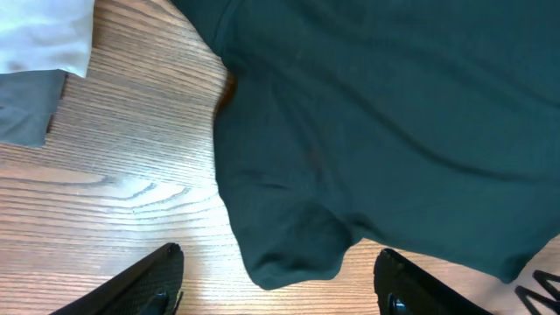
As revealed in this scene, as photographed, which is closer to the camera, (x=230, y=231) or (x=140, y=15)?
(x=140, y=15)

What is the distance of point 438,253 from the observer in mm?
419

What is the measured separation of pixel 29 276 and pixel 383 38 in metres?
0.406

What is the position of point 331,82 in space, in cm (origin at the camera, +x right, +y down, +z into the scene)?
(4.6, -7.0, 26.2)

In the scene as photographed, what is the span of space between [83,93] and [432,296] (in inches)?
10.03

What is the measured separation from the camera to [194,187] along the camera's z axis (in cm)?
27.6

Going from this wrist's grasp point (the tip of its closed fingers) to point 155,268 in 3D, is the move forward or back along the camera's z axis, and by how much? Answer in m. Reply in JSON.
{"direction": "back", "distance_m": 0.021}

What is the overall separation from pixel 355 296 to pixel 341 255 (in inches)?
3.97

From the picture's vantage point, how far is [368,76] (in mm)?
268

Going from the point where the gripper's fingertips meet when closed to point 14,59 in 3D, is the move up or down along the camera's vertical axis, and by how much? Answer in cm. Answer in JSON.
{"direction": "up", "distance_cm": 8.8}

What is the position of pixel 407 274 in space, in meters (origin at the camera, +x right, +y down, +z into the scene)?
(0.032, 0.030, 0.073)

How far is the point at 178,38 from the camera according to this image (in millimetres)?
216

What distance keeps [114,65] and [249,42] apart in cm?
10.5

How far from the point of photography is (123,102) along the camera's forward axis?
0.227 m

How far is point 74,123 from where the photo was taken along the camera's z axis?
0.737 feet

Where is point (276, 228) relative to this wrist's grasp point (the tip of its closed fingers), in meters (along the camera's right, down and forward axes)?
(-0.004, 0.046, 0.228)

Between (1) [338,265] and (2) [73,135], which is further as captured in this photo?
(1) [338,265]

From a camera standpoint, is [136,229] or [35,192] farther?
[136,229]

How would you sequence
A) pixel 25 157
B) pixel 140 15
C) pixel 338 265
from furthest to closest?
pixel 338 265 → pixel 25 157 → pixel 140 15

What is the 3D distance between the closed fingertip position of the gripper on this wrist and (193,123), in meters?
0.182

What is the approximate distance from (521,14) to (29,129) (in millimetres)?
439

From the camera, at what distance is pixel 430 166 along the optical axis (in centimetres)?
33.7

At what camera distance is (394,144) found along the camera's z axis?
0.310 metres

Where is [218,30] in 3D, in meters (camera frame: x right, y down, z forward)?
(-0.049, -0.100, 0.220)

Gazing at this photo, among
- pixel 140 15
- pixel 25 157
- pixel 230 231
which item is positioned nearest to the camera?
pixel 140 15

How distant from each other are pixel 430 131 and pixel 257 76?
20.2 cm

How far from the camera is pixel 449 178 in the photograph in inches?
13.91
